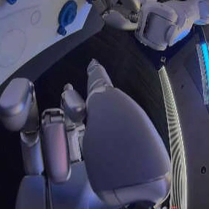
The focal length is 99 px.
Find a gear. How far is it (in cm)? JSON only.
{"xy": [68, 13], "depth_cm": 20.0}
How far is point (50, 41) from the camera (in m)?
0.23
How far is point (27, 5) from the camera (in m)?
0.10
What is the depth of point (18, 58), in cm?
15.6
